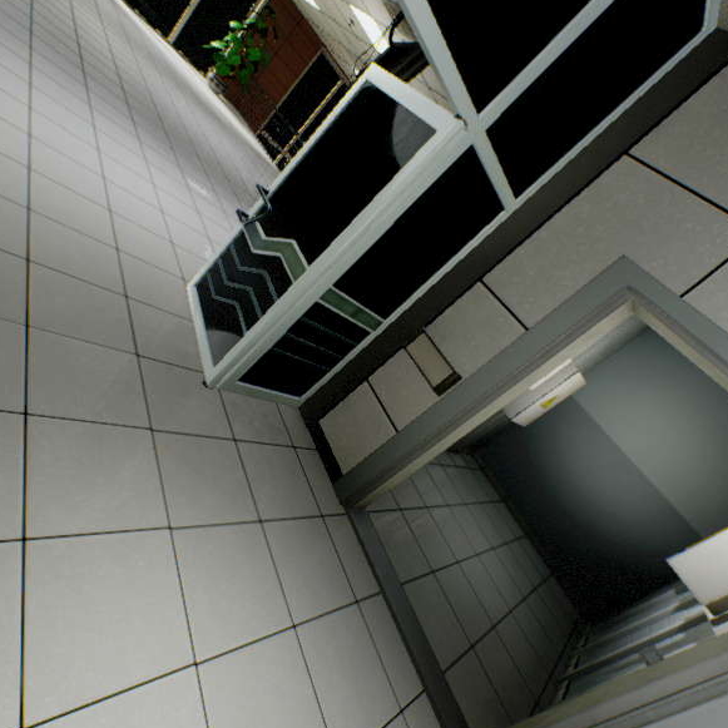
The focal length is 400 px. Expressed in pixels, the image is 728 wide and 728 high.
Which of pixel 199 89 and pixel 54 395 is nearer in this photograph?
pixel 54 395

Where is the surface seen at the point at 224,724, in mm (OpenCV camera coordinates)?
(-469, 1212, 1335)

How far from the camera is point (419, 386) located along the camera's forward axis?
260 cm

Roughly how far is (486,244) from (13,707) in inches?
110

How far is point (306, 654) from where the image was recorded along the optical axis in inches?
68.5

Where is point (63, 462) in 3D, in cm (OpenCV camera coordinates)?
(-115, 38, 150)

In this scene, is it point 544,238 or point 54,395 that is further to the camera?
point 544,238

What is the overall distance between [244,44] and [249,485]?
13.4 m

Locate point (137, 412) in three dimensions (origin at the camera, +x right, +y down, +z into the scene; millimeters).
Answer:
(-1099, 237, 1915)

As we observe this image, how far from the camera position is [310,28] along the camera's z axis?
12.3m

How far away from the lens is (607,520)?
4953mm

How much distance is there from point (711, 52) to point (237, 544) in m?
3.43

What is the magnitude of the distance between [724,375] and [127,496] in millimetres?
2587

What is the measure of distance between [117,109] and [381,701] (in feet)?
19.5

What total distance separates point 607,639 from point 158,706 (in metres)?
3.98

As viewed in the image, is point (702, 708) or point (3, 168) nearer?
point (702, 708)

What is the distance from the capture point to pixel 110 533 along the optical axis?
4.80ft

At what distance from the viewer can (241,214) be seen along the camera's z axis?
2666 millimetres

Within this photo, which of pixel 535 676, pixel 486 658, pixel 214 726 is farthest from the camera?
pixel 535 676

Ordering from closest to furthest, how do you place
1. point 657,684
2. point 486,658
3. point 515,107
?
point 657,684
point 515,107
point 486,658

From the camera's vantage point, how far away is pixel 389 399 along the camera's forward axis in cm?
270

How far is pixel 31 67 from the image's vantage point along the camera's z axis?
141 inches

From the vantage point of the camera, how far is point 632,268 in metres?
2.07
